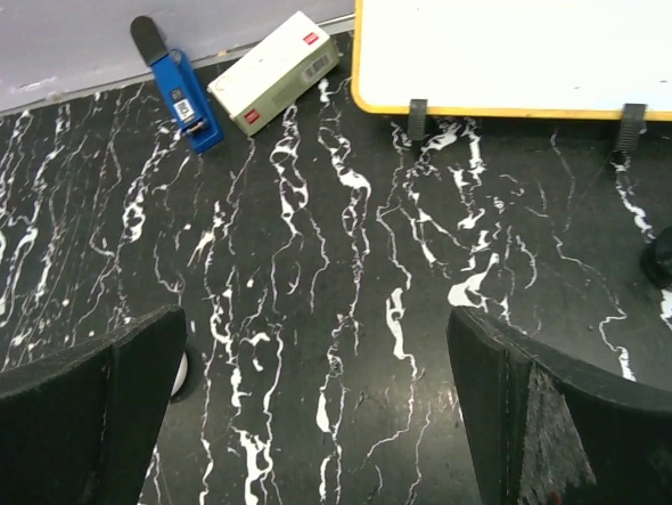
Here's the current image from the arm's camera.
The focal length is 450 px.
Measured from the camera, is the spot at 621,287 farther than the spot at 303,225? Reply YES or NO.
=> NO
Kindly provide the distance between the spot at 628,310 and the spot at 301,172. [mm]
=> 270mm
camera distance: the spot at 400,421 less than the spot at 301,172? Reply YES or NO.
=> YES
Would the spot at 6,33 be farther from the viewpoint than the spot at 628,310? Reply YES or NO.
=> YES
